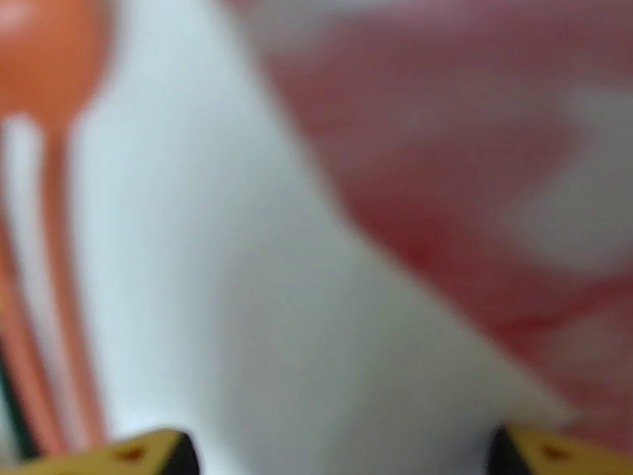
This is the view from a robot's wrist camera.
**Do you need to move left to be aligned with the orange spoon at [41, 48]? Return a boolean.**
true

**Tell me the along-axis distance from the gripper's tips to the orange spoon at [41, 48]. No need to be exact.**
2 inches

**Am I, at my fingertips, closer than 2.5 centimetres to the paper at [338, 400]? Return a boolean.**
true

